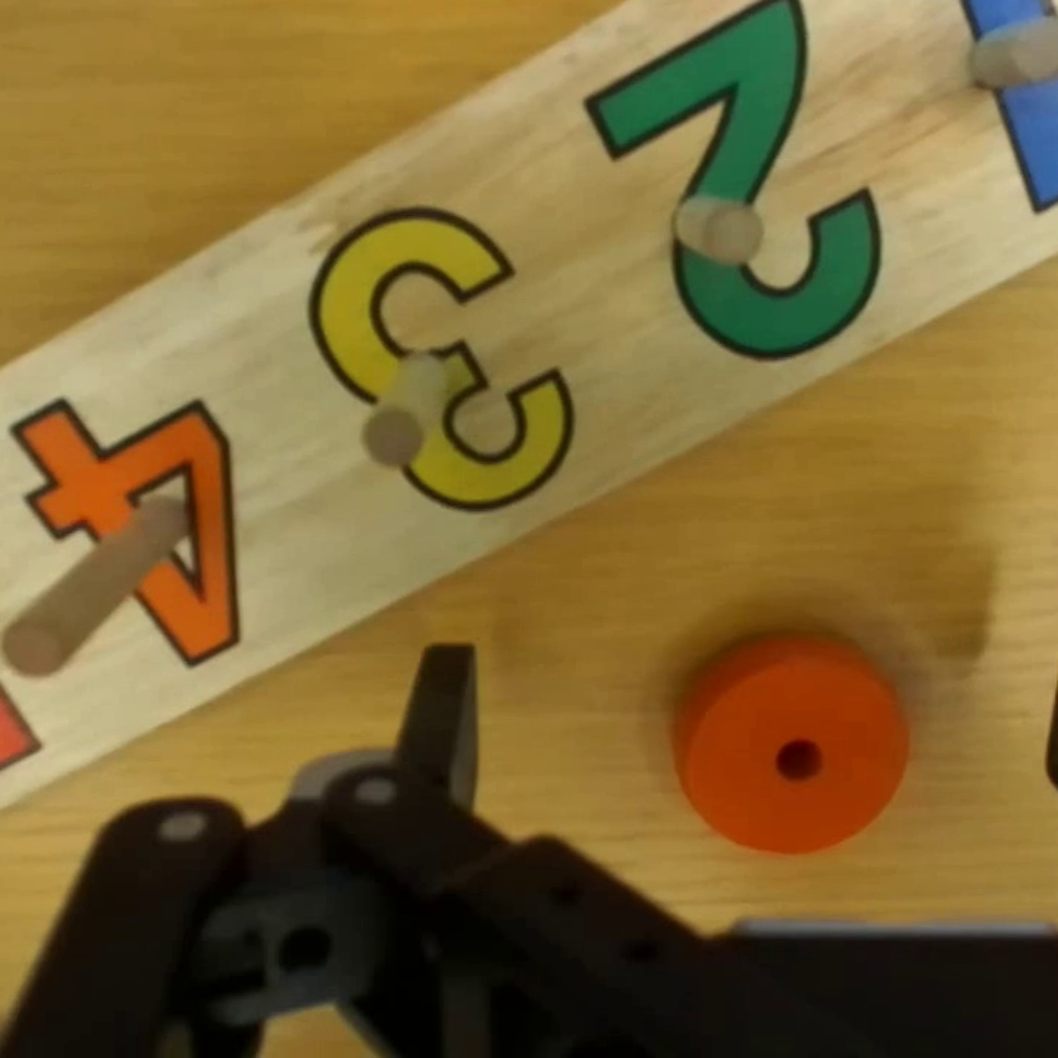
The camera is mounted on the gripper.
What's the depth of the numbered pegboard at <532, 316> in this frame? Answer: Its depth is about 14.0 centimetres.
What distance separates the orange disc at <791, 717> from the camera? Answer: That's 16.6 centimetres.
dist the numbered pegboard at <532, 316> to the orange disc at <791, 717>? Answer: Straight line: 7.4 centimetres.
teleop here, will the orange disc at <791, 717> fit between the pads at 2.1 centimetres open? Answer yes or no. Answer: no
